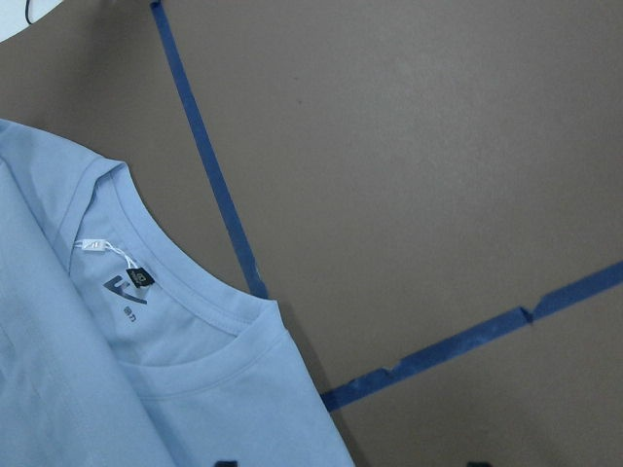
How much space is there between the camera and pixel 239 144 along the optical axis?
29.7cm

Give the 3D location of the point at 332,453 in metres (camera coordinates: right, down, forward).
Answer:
(0.010, 0.109, 0.221)

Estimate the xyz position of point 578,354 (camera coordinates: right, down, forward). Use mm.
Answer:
(124, 57, 209)

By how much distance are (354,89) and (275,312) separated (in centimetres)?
15.0

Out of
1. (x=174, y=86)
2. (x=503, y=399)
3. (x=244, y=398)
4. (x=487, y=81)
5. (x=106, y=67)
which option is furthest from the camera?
(x=106, y=67)

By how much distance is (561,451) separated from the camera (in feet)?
0.654

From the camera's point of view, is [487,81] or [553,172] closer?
[553,172]

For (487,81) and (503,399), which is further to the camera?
(487,81)

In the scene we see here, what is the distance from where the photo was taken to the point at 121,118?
0.330 metres

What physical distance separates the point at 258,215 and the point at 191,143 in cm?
7.7

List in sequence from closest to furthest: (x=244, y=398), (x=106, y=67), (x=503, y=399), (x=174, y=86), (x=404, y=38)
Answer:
(x=503, y=399), (x=244, y=398), (x=404, y=38), (x=174, y=86), (x=106, y=67)

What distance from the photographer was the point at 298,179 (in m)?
0.278

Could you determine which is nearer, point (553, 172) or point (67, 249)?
point (553, 172)

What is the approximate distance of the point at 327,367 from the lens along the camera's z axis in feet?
0.774

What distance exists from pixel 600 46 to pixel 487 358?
191mm

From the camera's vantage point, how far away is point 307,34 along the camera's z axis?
1.029ft

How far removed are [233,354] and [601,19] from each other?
0.947 feet

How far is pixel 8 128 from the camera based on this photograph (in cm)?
35.5

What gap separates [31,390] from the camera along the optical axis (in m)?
0.273

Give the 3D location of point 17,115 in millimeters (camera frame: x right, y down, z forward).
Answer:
(-237, -94, 359)

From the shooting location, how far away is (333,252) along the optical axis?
10.08 inches

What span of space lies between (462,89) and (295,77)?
10.9 cm

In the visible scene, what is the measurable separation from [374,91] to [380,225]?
90 millimetres
